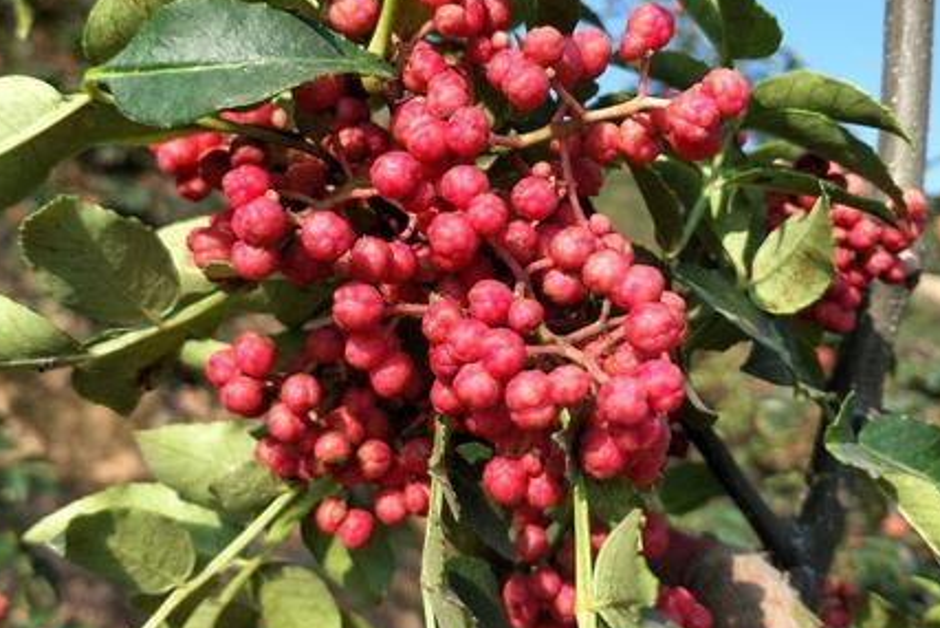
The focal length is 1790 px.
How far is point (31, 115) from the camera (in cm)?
22.3
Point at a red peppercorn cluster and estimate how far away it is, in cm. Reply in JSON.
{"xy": [452, 263], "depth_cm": 21.8}
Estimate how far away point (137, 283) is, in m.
0.24
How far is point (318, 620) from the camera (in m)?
0.30
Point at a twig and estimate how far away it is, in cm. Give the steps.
Position in the image: (749, 499)
Edge pixels: (694, 426), (798, 565)
Apparent size = sqrt((798 - 694)^2 + (565 - 426)^2) = 174 px
Real size ≈ 2.8 cm
Depth = focal length * real size / apparent size = 1790 * 2.8 / 174 = 28.8 cm
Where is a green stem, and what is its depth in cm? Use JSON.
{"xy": [161, 618], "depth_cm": 25.2}
